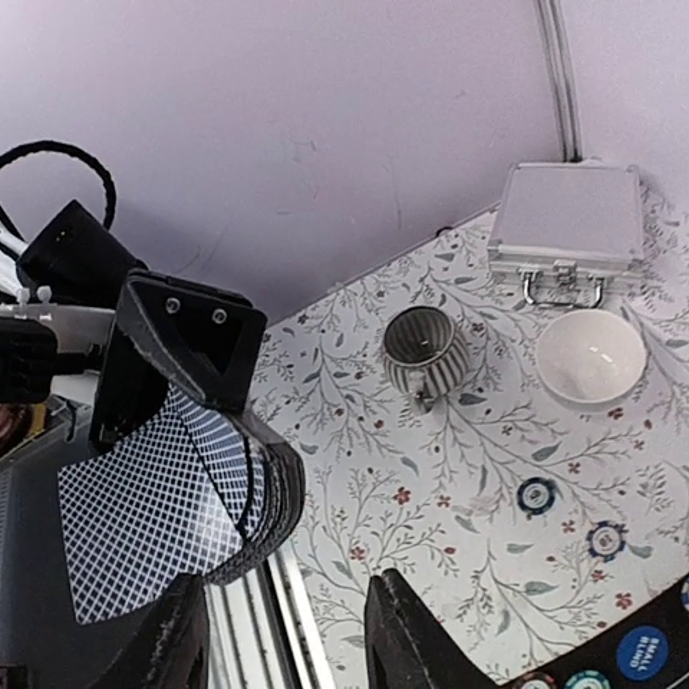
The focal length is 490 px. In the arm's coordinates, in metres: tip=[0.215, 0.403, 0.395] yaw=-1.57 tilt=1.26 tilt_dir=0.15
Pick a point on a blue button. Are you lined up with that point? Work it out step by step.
Blue button: at (642, 656)
Going straight down, the gripper lands at: (470, 677)
Gap right in the picture ≈ 0.153 m
Gap up in the picture ≈ -0.027 m, after correcting for the viewing angle (in raw pixels, the point is above the landing spot)
Picture right, in the arm's axes = (cos(yaw), sin(yaw)) = (cos(-1.57), sin(-1.57)) = (0.001, -1.000)
Picture up, in the arm's axes = (-sin(yaw), cos(yaw)) = (1.000, 0.001)
Move = gap right × picture right + gap up × picture up = 0.153 × (0.001, -1.000) + (-0.027) × (1.000, 0.001) = (-0.027, -0.153) m
New position = tip + move = (0.215, 0.403) + (-0.027, -0.153) = (0.188, 0.250) m
Distance to move = √((-0.027)² + (-0.153)²) = 0.155 m
Lined up (within 0.02 m)? 0.155 ≥ 0.02, so no
